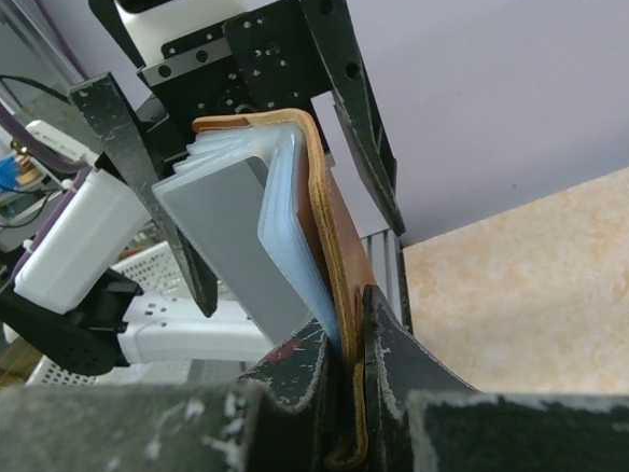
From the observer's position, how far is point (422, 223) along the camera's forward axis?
782mm

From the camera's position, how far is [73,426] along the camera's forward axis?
0.111ft

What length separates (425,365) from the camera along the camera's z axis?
3.27 inches

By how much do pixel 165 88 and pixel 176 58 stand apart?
1.7cm

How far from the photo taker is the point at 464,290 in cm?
61.4

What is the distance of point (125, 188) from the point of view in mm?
379

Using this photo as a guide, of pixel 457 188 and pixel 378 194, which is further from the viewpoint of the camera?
pixel 457 188

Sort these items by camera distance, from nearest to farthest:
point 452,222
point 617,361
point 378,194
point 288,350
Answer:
1. point 288,350
2. point 378,194
3. point 617,361
4. point 452,222

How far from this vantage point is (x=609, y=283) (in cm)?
50.8

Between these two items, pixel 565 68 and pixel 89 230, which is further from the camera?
pixel 565 68

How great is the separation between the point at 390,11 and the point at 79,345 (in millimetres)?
522

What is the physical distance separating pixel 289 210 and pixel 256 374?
0.118 ft

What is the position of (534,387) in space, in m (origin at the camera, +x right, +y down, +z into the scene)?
(0.233, 0.160, 0.469)

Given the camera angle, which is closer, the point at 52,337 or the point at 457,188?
the point at 52,337

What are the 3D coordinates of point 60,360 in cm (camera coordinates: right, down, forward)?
(-25.2, 12.5, 49.8)

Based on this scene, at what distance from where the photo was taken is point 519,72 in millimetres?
614

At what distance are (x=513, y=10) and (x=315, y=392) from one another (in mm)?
639

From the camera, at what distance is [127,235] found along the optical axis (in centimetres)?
40.6

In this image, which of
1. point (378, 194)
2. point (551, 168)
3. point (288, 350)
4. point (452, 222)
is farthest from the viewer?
point (452, 222)

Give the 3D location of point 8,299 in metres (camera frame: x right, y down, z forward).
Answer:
(-0.274, 0.057, 0.452)

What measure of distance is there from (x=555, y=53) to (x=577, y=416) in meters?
0.690

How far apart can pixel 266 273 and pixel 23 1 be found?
0.636 meters

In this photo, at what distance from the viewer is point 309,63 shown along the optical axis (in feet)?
0.800
